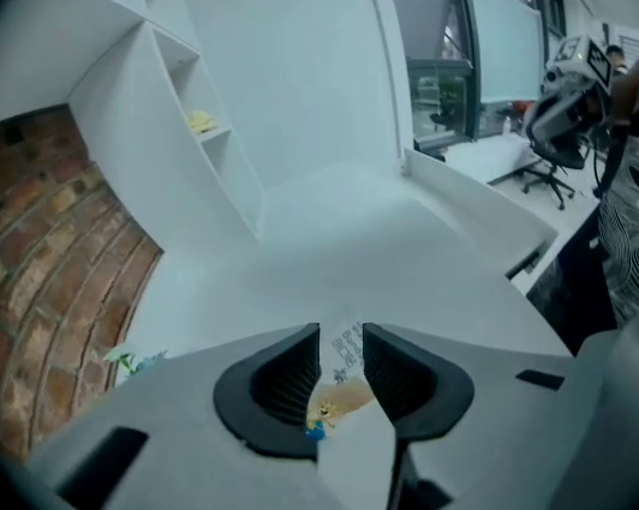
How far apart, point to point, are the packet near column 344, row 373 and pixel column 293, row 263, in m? Approximately 0.207 m.
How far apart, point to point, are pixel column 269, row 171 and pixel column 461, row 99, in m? Approximately 1.762 m.
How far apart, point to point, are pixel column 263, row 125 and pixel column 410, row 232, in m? Approximately 0.784 m.
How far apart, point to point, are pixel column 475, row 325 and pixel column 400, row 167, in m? Approximately 0.648 m.
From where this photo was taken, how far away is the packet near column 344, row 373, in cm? Approximately 18.0 cm.
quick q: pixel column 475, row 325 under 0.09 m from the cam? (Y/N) N.
